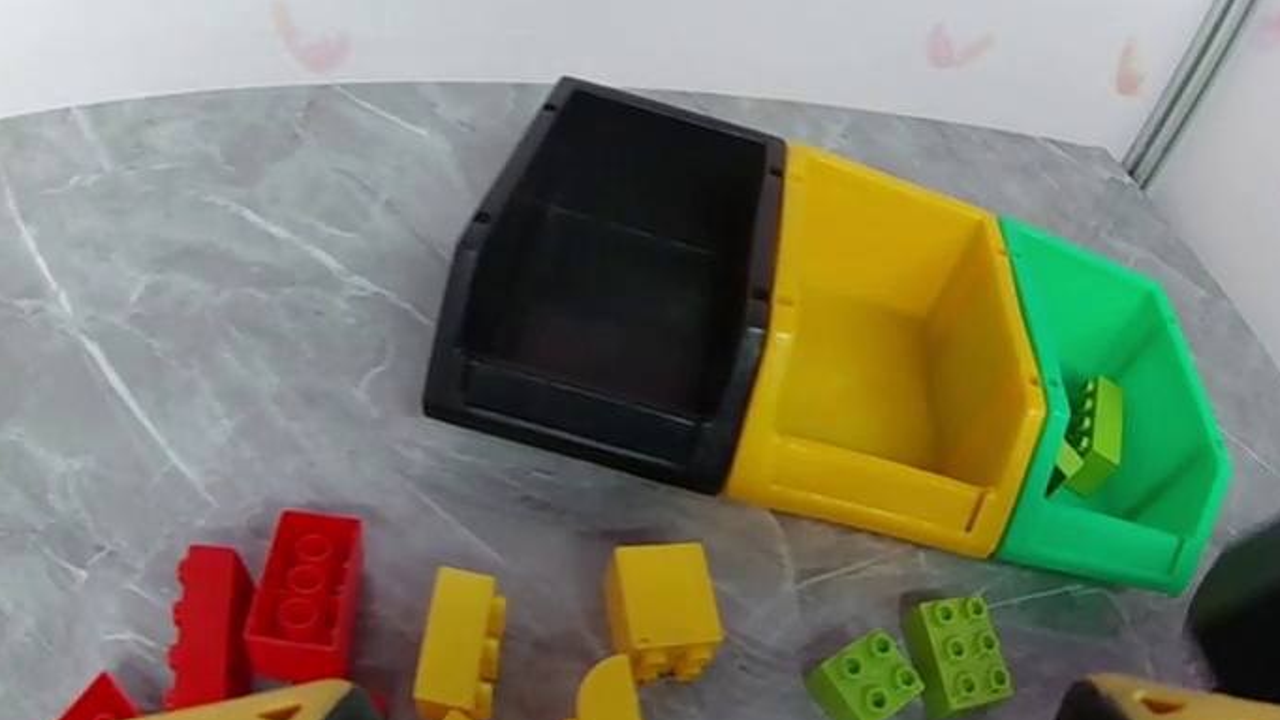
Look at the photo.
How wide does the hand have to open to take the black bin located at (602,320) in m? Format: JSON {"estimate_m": 0.118}
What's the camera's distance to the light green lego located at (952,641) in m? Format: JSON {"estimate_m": 0.286}
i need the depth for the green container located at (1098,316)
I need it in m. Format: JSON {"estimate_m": 0.429}
